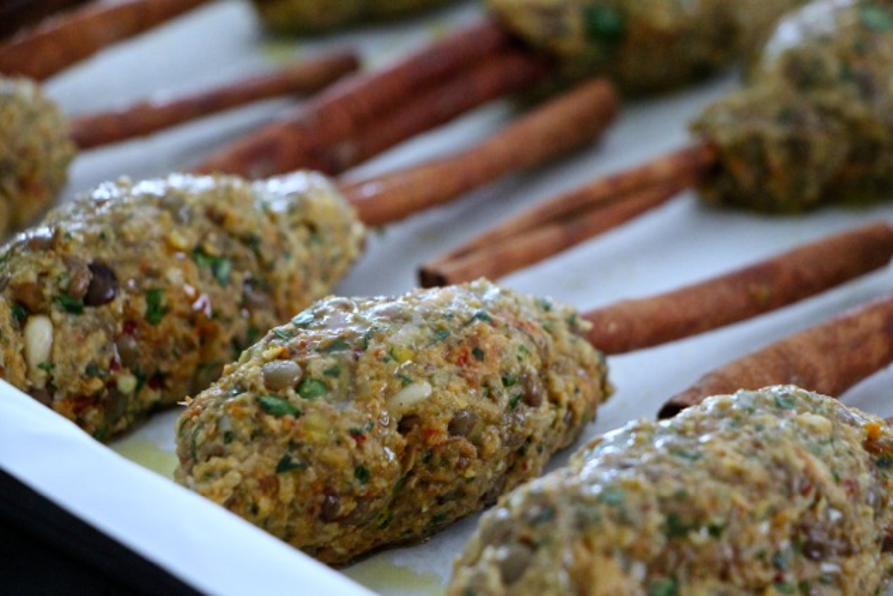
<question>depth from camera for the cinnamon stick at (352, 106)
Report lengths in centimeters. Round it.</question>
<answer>40 cm from the camera.</answer>
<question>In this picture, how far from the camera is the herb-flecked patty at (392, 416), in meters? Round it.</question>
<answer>I'd estimate 0.28 m.</answer>
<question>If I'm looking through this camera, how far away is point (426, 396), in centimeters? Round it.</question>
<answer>Maybe 29 cm.</answer>
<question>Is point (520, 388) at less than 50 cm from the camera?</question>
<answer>yes</answer>
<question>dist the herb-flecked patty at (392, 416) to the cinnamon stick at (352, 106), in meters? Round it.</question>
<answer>The distance is about 0.13 m.</answer>
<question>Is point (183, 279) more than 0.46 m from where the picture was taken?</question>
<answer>no</answer>
